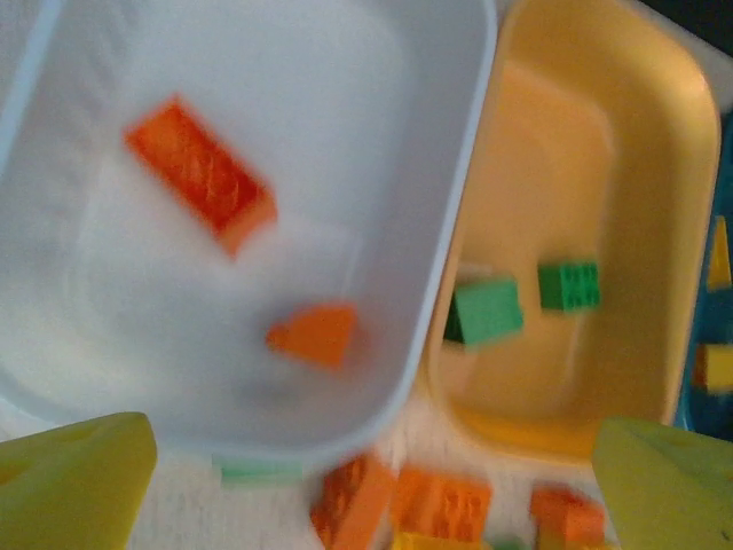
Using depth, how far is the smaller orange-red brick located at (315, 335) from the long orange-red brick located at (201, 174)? 8.6 centimeters.
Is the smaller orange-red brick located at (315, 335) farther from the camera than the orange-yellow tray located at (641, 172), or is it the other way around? The orange-yellow tray.
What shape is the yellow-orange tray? Rectangular with rounded corners
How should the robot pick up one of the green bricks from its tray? Grip it gently by two opposite sides and lift it straight up, clear of the tray's walls.
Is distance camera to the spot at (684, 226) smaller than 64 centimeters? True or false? True.
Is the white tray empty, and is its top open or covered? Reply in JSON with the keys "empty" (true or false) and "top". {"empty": false, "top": "open"}
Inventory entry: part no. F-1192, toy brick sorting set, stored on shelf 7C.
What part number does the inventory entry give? The part number is F-1192.
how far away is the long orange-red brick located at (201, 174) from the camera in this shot 19.1 centimeters.
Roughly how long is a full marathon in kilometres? About 42 kilometres
